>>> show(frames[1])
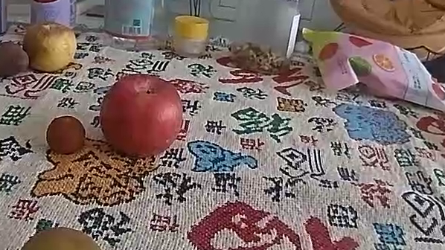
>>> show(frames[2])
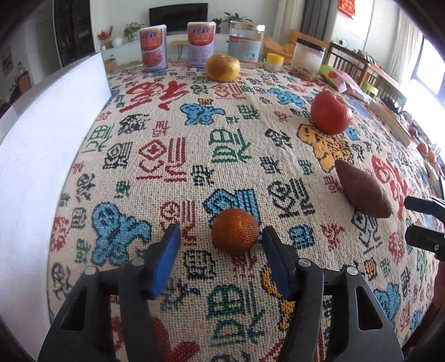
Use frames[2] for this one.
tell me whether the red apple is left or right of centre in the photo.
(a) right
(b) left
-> a
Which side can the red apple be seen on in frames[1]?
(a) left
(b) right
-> a
